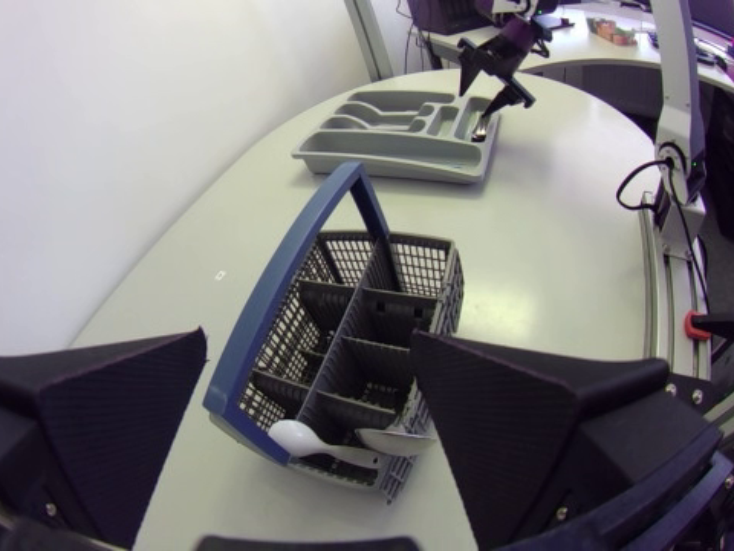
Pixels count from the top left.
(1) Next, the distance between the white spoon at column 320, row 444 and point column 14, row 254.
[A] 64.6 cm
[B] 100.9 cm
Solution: A
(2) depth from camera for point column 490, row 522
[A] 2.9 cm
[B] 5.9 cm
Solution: B
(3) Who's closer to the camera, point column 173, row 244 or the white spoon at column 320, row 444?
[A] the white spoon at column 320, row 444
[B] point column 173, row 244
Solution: A
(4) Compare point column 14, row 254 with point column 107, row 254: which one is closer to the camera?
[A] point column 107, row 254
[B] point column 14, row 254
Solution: B
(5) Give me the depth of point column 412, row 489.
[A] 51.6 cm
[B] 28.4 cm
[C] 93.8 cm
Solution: B
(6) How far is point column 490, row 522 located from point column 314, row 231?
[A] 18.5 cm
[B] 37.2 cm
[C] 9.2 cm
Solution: A
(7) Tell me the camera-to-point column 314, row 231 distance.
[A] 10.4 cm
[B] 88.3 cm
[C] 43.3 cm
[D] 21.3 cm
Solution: D
